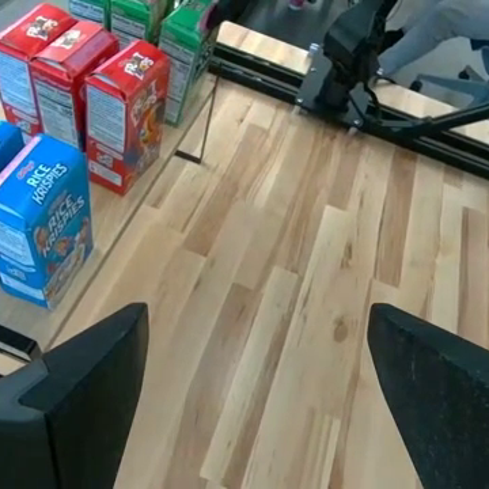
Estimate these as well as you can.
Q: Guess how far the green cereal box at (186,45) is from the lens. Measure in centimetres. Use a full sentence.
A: The distance between the lens and the green cereal box at (186,45) is 42.4 cm.
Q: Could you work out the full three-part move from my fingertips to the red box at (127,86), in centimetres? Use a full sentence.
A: To touch the red box at (127,86), the robot must shift its gripper 8.8 cm to the left, 5.7 cm up and 27.2 cm forward.
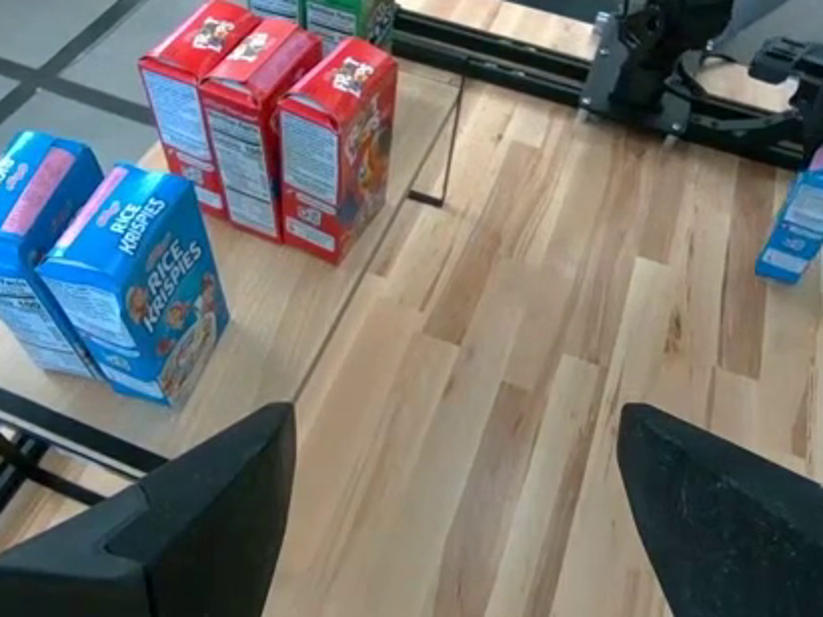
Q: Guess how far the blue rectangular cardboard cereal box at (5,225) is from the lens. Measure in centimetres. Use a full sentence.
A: The distance between the lens and the blue rectangular cardboard cereal box at (5,225) is 29.2 cm.
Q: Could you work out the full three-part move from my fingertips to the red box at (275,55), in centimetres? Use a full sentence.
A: To touch the red box at (275,55), the robot must shift its gripper 8.7 cm to the left, 7.3 cm up and 30.6 cm forward.
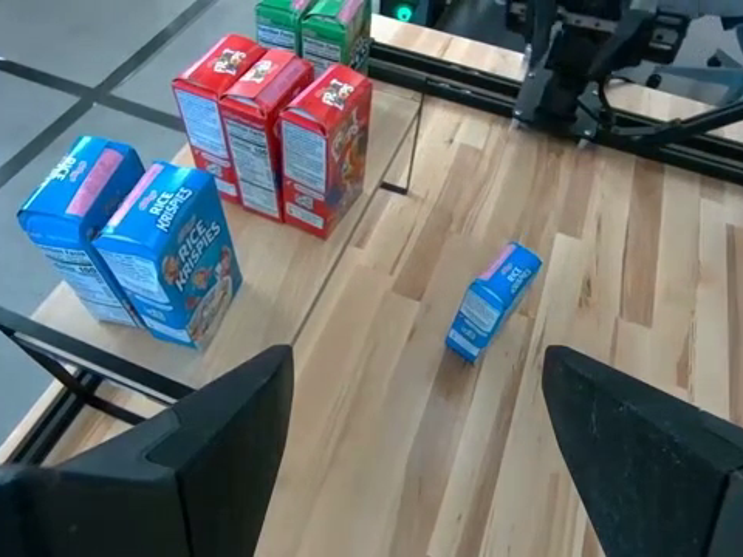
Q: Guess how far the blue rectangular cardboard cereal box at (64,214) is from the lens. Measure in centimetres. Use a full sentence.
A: The distance between the lens and the blue rectangular cardboard cereal box at (64,214) is 29.0 cm.
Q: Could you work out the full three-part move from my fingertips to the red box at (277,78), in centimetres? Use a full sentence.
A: To touch the red box at (277,78), the robot must shift its gripper 8.7 cm to the left, 7.2 cm up and 30.5 cm forward.
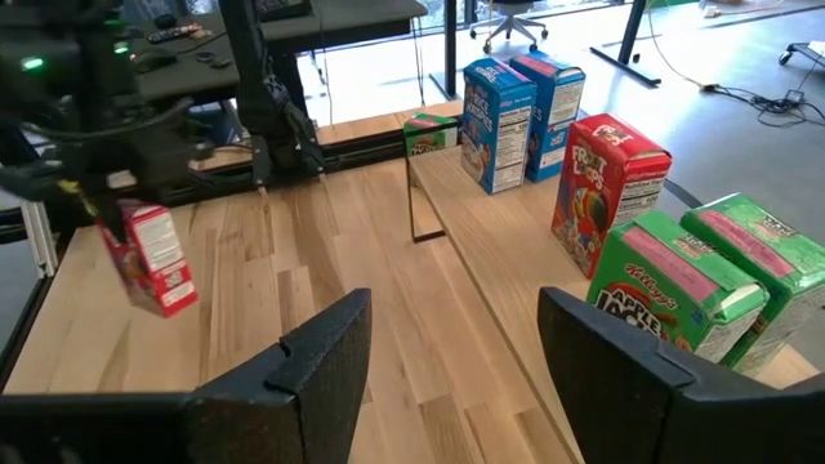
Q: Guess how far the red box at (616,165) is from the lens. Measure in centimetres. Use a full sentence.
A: The distance between the lens and the red box at (616,165) is 30.2 cm.
